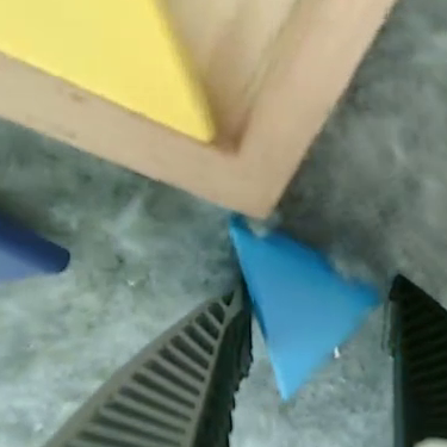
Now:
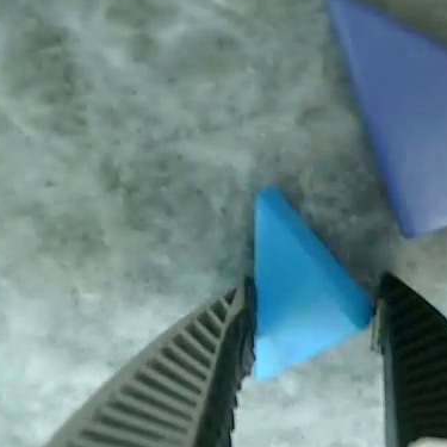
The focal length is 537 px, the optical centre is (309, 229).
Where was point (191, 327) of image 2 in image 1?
on the gripper
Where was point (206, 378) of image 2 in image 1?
on the gripper
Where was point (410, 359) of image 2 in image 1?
on the gripper
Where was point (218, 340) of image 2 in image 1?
on the gripper
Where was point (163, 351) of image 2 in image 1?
on the gripper
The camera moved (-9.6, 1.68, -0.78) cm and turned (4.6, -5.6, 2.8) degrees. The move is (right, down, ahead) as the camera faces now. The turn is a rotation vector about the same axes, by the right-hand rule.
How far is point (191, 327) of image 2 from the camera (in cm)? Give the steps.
In image 1: it moves with the camera, so can't triangulate
Depth: about 10.5 cm
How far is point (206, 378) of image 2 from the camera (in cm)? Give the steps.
In image 1: it moves with the camera, so can't triangulate
Depth: about 9.3 cm
